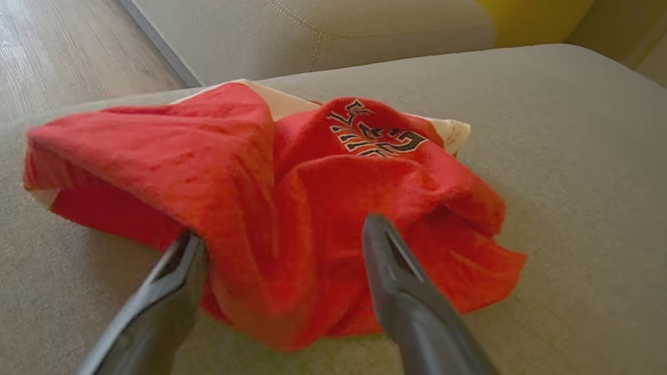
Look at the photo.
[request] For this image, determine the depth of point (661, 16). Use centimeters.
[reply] 99.7 cm
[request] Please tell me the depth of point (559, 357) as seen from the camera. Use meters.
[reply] 0.216 m
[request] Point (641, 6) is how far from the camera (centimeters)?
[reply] 102.1 cm
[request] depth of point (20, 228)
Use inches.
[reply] 6.5 in
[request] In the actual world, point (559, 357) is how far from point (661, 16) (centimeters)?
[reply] 116.2 cm
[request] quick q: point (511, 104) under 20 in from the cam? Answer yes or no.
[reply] yes
